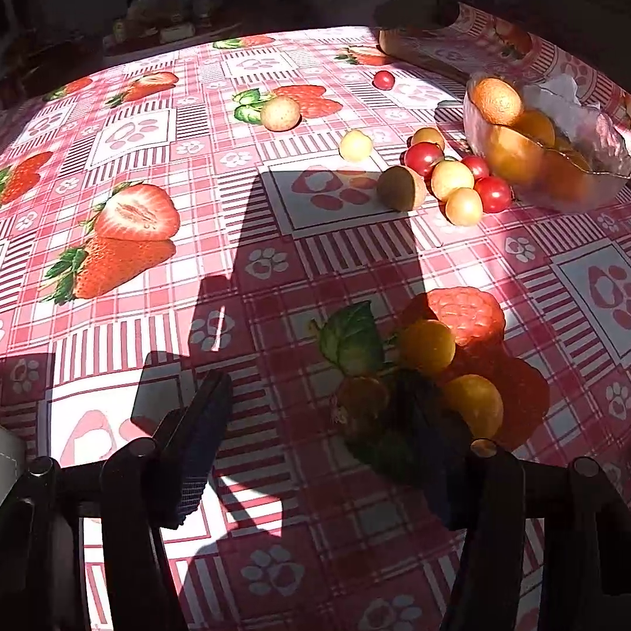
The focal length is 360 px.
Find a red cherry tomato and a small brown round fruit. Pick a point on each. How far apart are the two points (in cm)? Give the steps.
Red cherry tomato: pixel (493, 191), depth ≈ 17.2 cm
Small brown round fruit: pixel (402, 191), depth ≈ 17.1 cm
Gap in the image plane ≈ 5.2 cm
Depth gap = 17.2 - 17.1 = 0.1 cm
Total distance = √(gap in the image plane² + depth gap²) = √(5.2² + 0.1²) = 5.2 cm
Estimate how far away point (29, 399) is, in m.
0.115
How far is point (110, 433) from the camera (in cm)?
11.0
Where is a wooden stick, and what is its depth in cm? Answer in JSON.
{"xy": [392, 45], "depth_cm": 34.9}
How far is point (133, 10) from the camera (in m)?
1.282
